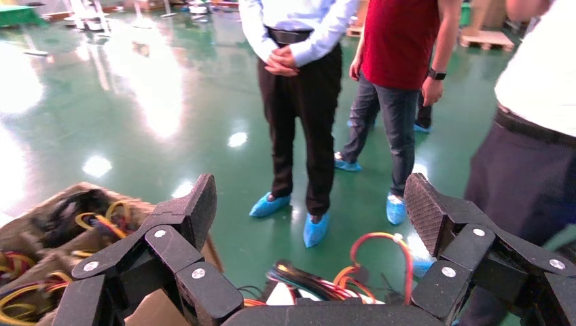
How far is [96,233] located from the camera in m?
0.41

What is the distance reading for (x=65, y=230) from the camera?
416mm

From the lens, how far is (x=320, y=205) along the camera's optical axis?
1380 mm

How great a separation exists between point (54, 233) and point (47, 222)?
0.03m

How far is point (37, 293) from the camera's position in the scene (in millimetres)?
358

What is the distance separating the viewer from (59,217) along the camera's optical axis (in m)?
0.43

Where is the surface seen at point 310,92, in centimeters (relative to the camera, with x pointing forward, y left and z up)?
(109.1, -7.4, 27.1)

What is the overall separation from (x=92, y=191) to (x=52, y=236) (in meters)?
0.08

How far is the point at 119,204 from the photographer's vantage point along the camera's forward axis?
43.1 cm

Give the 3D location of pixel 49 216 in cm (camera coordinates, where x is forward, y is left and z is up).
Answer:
(43.2, 35.4, -7.4)

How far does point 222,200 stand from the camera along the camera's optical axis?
6.137ft

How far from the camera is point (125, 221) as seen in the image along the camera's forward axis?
42.8cm

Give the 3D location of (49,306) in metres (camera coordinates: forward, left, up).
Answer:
(0.363, 0.297, -0.174)

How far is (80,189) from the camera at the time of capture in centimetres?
46.2
